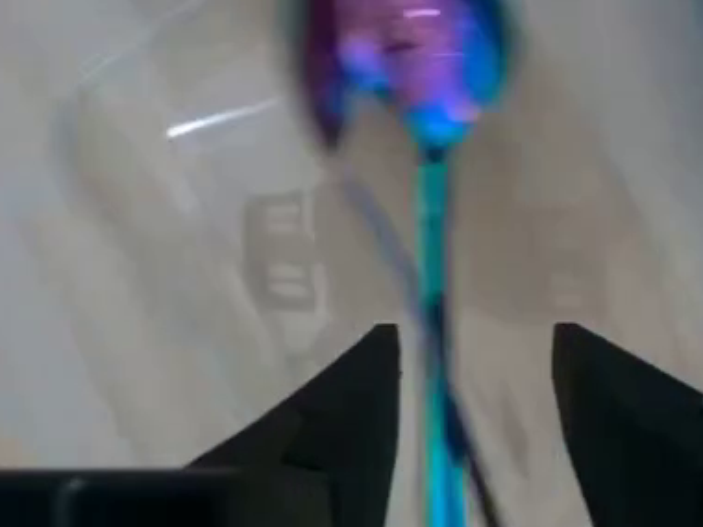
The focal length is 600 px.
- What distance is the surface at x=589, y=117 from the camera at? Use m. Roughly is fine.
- Somewhere near 0.14 metres.
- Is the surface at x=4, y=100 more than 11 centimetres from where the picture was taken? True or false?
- true
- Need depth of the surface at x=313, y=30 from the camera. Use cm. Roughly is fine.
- 15 centimetres or so.
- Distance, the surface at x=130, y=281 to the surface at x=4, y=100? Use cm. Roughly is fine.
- They're about 5 centimetres apart.
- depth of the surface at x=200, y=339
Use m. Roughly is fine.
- Maybe 0.17 metres.
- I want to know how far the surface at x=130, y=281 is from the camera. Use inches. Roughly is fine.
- It's about 7 inches away.
